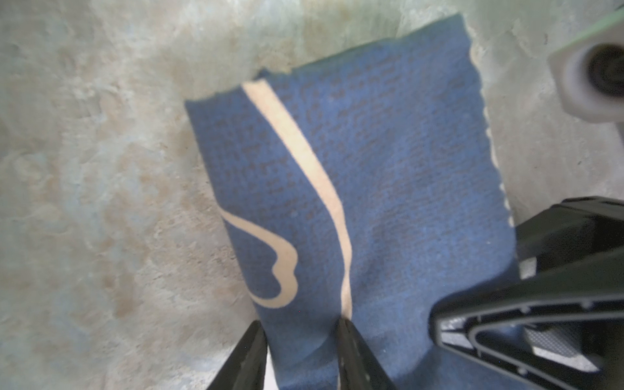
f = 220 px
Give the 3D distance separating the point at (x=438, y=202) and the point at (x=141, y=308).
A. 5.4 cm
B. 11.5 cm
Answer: B
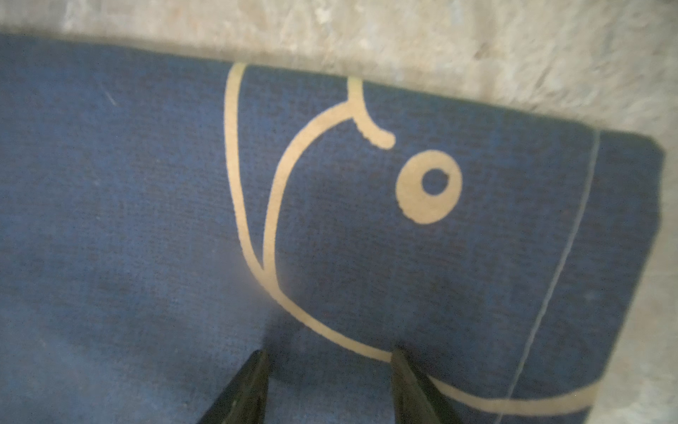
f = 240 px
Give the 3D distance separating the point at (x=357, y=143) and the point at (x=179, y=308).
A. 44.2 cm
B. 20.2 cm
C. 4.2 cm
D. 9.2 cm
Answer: D
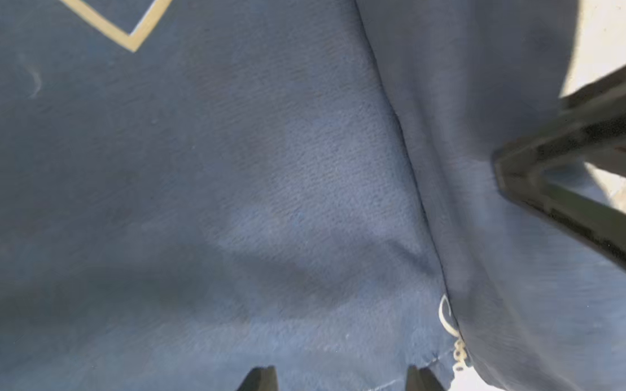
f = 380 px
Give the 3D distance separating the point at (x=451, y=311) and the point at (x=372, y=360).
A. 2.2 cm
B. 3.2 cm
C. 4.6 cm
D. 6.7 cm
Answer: C
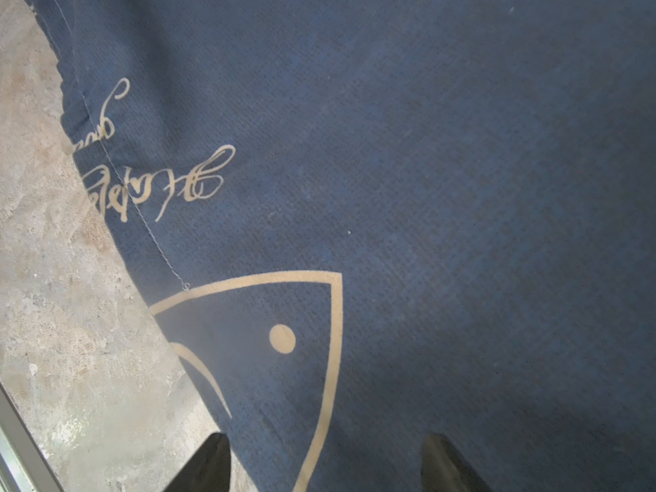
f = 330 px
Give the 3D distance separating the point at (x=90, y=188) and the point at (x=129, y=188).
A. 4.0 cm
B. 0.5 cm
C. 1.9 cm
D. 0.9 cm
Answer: A
